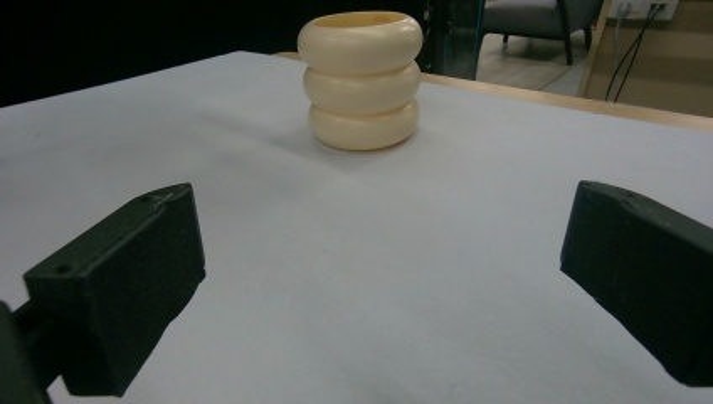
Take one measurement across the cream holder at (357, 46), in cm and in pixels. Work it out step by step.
Real span ~ 9.7 cm
Edges: (303, 80), (419, 80)
Span in pixels = 419 - 303 = 116 px
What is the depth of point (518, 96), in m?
0.46
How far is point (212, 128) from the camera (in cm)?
38.3
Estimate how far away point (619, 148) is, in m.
0.30
